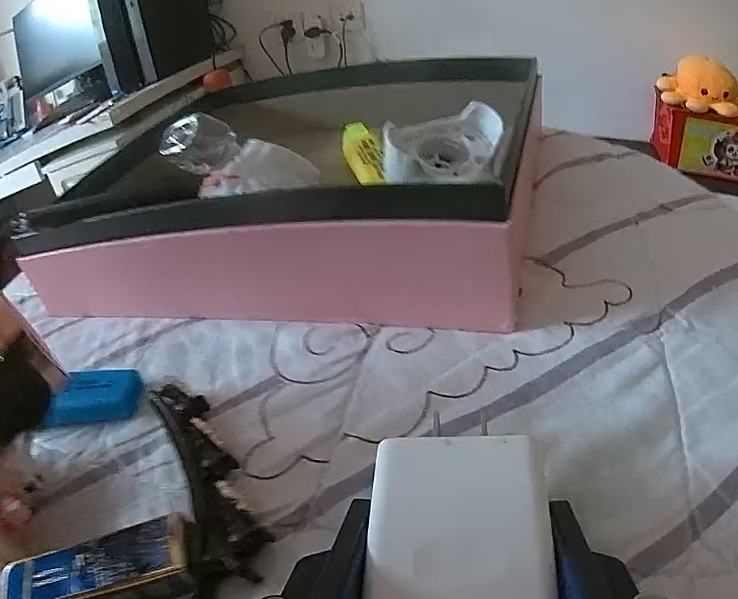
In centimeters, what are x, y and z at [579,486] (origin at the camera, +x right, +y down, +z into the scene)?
(5.6, 5.0, 12.0)

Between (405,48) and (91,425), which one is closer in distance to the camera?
(91,425)

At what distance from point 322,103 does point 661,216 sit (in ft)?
0.89

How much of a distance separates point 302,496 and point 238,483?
0.076 ft

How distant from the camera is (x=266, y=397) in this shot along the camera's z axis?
17.5 cm

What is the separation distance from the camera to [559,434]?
0.14 m

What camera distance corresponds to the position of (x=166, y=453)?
0.540 feet

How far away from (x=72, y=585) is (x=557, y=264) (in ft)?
0.71

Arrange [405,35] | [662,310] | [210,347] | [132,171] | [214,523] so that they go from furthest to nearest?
[405,35]
[132,171]
[210,347]
[662,310]
[214,523]

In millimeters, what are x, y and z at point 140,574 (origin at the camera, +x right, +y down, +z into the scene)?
(-68, 72, 115)

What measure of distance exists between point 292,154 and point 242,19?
1.27 metres

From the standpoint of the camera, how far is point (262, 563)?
12.2 cm

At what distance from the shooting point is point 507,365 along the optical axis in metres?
0.16

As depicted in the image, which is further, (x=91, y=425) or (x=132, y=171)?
(x=132, y=171)

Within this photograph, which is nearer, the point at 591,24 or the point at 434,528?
the point at 434,528

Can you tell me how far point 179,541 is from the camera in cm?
12.1

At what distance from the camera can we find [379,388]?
0.547 ft

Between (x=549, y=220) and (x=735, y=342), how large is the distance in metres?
0.11

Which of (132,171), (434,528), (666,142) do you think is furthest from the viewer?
(666,142)

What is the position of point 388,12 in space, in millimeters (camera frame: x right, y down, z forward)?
(18, -730, 1122)

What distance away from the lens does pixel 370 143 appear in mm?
310

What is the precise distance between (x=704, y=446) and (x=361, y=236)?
130 millimetres

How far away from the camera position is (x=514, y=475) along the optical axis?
97 mm
